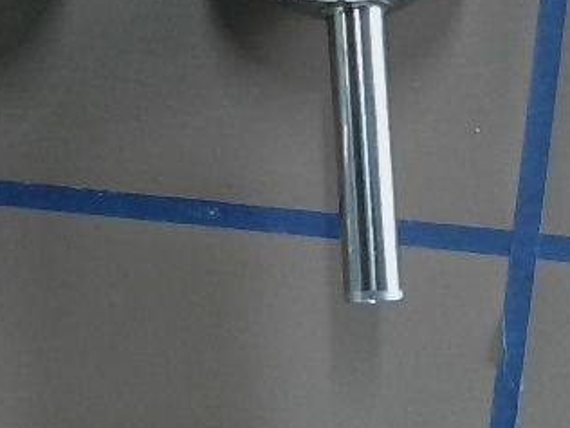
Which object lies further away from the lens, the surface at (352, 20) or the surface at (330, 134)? surface at (330, 134)
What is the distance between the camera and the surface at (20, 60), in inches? 12.4
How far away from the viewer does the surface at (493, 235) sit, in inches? 12.2
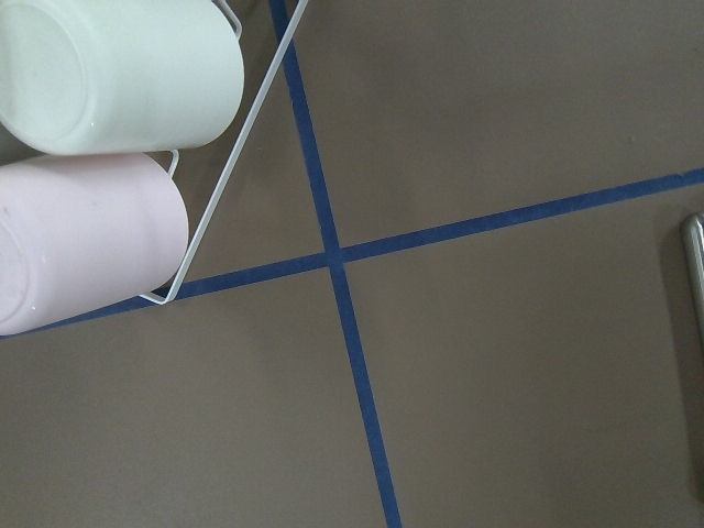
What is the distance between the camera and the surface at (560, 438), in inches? 13.7
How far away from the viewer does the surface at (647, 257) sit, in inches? 13.4
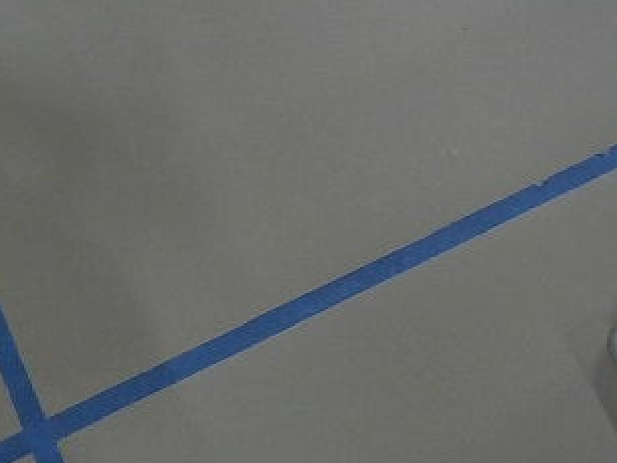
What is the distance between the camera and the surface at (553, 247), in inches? 15.9
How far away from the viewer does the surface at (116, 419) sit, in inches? 16.0
